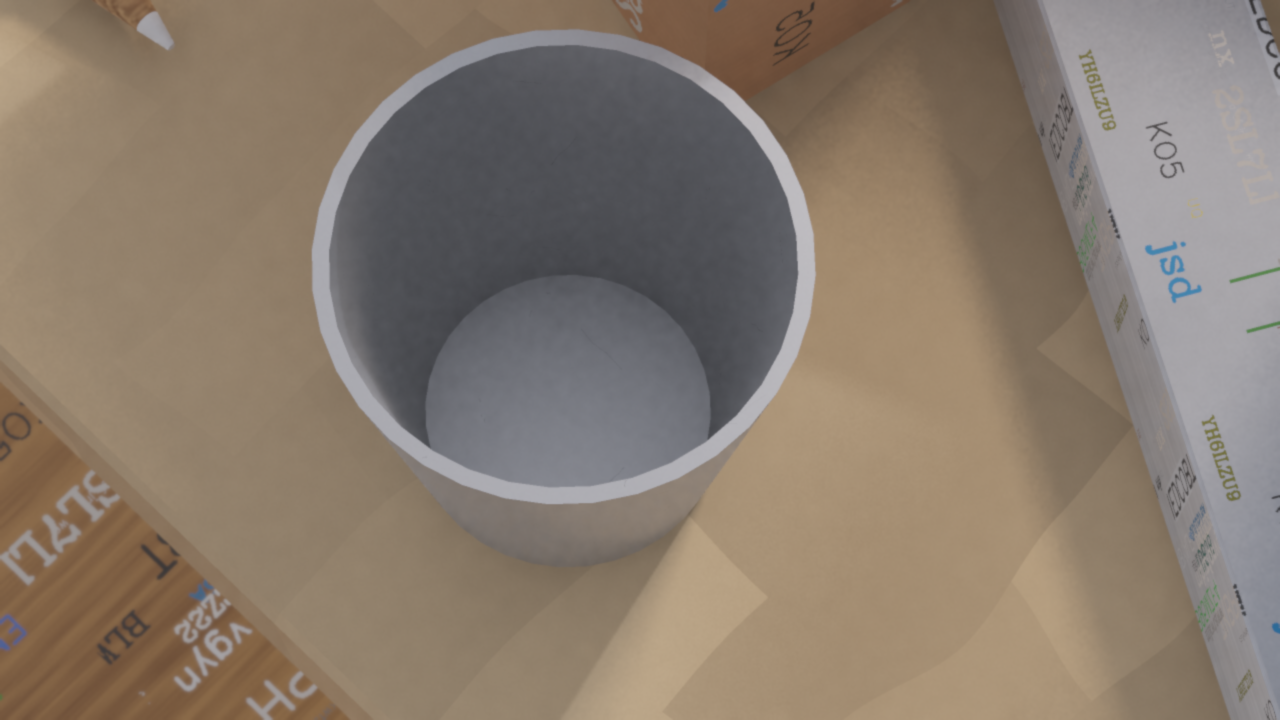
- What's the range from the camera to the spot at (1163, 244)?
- 30 inches
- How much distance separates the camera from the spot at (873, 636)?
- 31 inches
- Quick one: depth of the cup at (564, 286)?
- 31 inches
